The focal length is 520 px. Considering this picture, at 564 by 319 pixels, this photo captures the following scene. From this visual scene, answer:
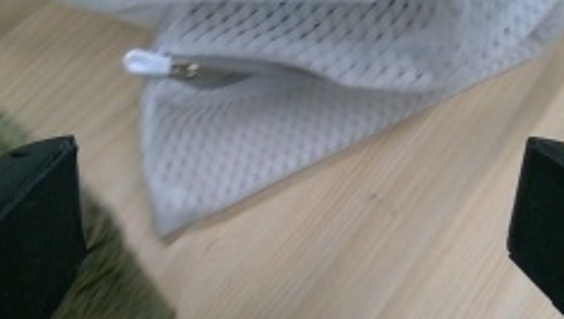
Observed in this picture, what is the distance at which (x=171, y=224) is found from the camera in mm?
220

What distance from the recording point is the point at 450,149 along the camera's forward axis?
243mm

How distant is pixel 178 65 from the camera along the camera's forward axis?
0.23 m

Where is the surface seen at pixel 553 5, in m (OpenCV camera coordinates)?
(0.141, -0.080, 0.275)

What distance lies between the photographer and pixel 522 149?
244 millimetres

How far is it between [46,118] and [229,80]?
0.09 meters

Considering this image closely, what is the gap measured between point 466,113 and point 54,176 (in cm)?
21.2

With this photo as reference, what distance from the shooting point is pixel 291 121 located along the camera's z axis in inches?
9.71

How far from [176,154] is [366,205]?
3.43 inches

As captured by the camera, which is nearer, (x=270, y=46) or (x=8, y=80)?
(x=270, y=46)

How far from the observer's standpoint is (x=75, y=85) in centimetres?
25.7

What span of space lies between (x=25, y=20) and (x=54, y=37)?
0.02m

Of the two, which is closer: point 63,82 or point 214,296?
point 214,296

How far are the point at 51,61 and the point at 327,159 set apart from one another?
15.1cm

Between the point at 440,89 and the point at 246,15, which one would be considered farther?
the point at 440,89

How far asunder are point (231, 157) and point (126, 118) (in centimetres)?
5.7

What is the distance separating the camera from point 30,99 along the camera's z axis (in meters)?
0.25

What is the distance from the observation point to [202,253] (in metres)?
0.22

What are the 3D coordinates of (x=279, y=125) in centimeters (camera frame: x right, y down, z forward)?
(-0.1, -1.6, 24.5)

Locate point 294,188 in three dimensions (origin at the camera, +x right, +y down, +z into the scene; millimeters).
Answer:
(5, 13, 233)

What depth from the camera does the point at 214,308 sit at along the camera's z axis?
0.21m
